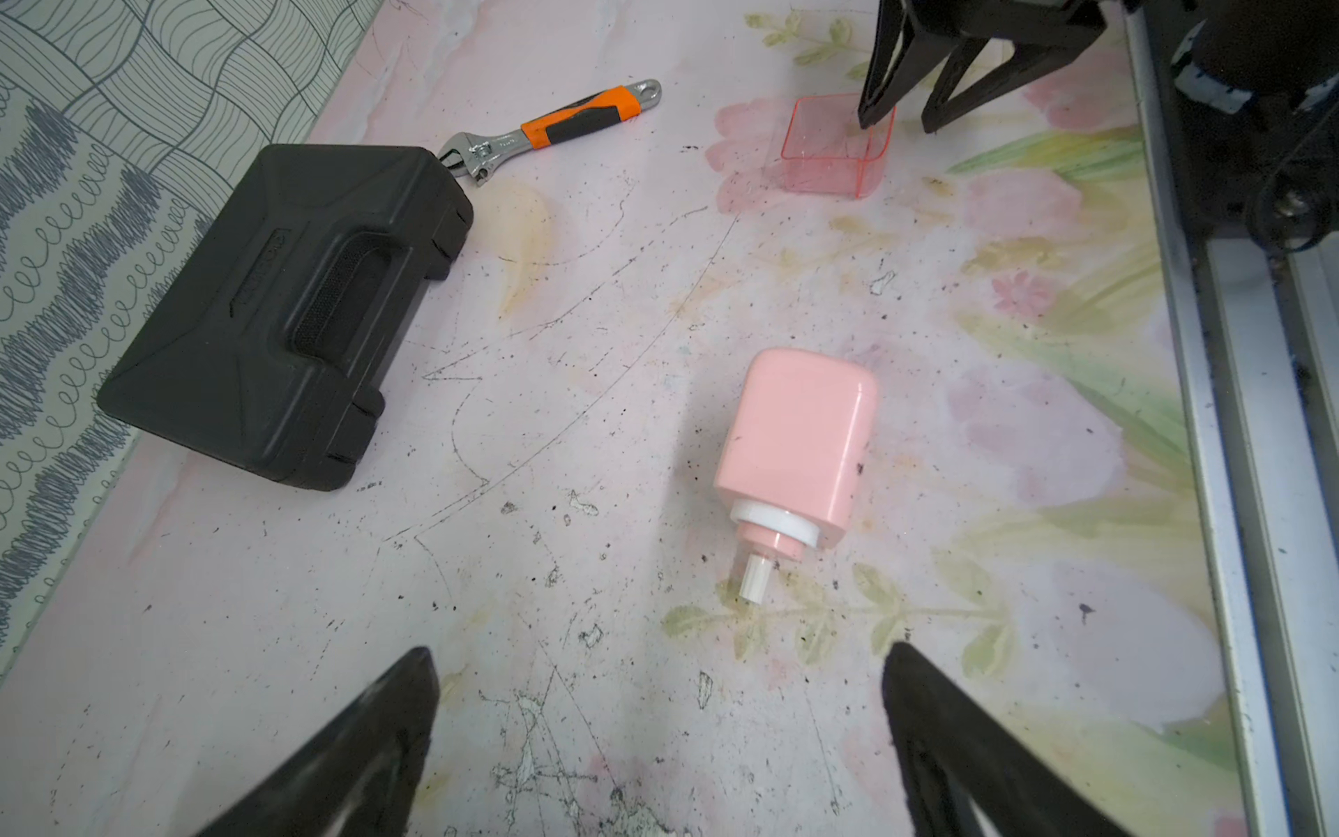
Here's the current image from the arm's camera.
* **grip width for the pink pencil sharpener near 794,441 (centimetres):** 5.1
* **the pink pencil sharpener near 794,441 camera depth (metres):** 0.181
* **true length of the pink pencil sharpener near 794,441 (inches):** 4.4
